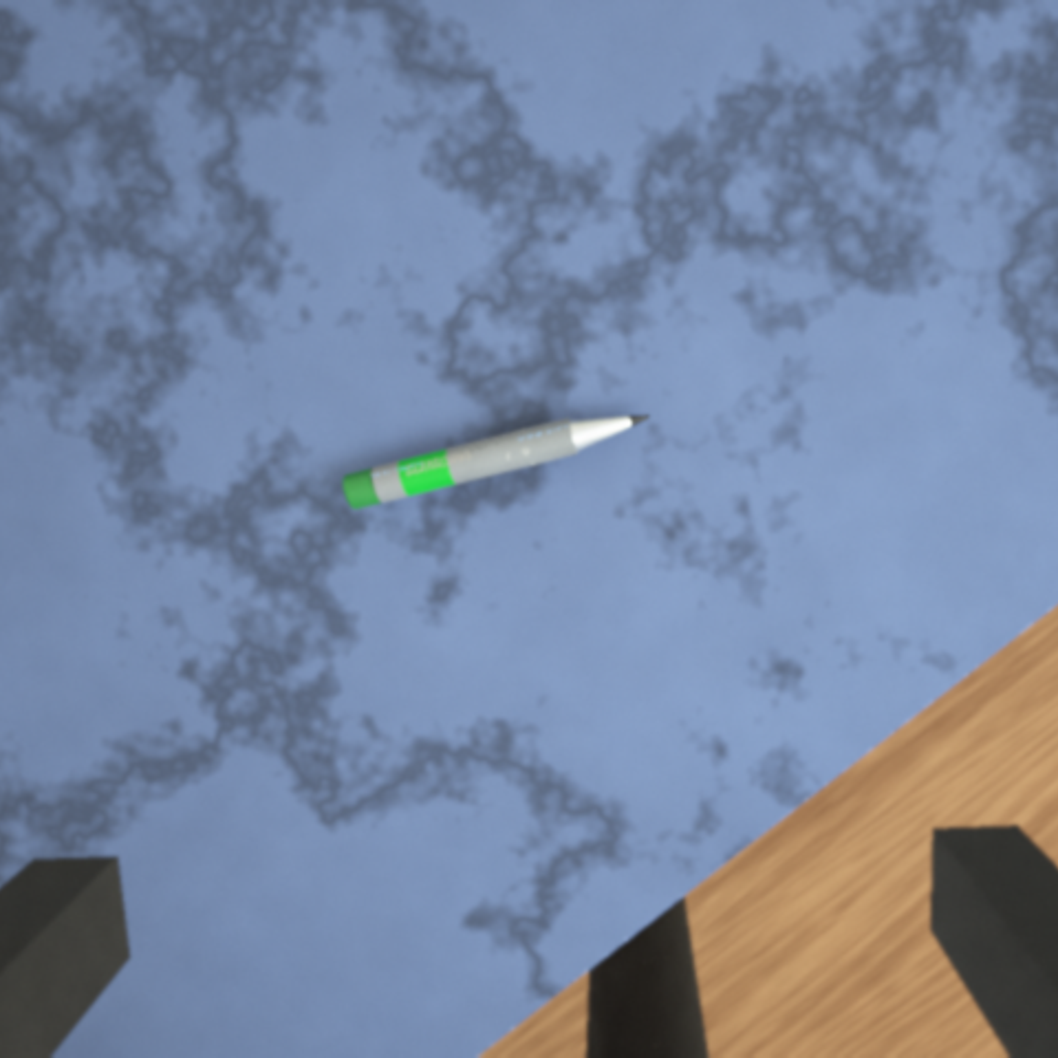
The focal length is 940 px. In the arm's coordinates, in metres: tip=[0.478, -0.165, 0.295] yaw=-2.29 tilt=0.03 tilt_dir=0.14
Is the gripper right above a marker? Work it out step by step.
Marker: pixel (479, 459)
Spot straight below the gripper: (586, 534)
Gap right in the image ≈ -0.044 m
Gap up in the image ≈ 0.036 m
Image right, in the arm's axes = (cos(yaw), sin(yaw)) = (cos(-2.29), sin(-2.29)) = (-0.659, -0.752)
Image up, in the arm's axes = (-sin(yaw), cos(yaw)) = (0.752, -0.659)
Move = gap right × image right + gap up × image up = -0.044 × (-0.659, -0.752) + 0.036 × (0.752, -0.659) = (0.056, 0.009) m
Target = tip + move = (0.478, -0.165) + (0.056, 0.009) = (0.534, -0.156) m
Distance to move = √(0.056² + 0.009²) = 0.057 m
Lined up (within 0.02 m)? 0.057 ≥ 0.02, so no
